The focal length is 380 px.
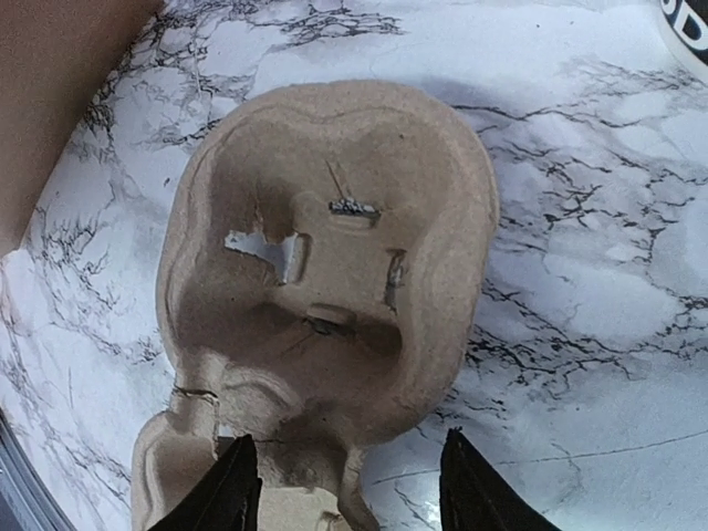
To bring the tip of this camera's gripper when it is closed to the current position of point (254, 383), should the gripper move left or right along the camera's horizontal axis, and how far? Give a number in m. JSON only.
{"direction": "left", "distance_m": 0.027}

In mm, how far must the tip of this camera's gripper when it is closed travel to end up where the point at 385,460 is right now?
45

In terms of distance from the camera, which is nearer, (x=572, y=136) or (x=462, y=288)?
(x=462, y=288)

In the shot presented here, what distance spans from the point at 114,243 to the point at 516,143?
0.219 m

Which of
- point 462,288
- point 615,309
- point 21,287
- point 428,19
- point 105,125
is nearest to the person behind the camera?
point 462,288

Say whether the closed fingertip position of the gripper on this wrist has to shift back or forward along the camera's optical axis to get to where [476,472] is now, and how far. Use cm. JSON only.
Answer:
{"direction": "back", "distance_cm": 2.3}

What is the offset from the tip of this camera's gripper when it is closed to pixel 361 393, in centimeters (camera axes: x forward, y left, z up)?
(0.6, -0.3, 1.6)

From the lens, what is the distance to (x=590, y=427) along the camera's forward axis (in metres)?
0.105

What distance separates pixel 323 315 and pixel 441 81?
10.6 cm

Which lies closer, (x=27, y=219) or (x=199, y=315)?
(x=199, y=315)

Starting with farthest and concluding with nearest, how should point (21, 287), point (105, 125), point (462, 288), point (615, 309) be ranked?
point (21, 287) > point (105, 125) > point (615, 309) > point (462, 288)

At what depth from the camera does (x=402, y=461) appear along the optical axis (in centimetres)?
12.7

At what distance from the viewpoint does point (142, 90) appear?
0.717ft

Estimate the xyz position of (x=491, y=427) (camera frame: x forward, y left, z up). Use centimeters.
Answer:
(11.8, -5.1, -5.8)

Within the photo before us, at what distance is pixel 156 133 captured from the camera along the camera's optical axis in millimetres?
202

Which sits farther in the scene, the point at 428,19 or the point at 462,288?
the point at 428,19

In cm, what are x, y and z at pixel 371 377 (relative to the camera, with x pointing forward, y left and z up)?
(10.8, -0.8, -3.4)

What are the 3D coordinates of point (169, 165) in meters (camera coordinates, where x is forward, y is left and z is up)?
(0.192, 0.097, 0.054)

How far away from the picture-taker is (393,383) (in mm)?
93

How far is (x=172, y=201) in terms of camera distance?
0.187 metres

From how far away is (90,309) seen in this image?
204 mm

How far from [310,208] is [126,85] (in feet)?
0.658

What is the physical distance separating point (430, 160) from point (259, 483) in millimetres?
104

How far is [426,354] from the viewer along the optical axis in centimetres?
8.8

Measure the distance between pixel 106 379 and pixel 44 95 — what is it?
0.668 feet

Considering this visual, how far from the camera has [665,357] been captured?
98 mm

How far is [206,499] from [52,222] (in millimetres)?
283
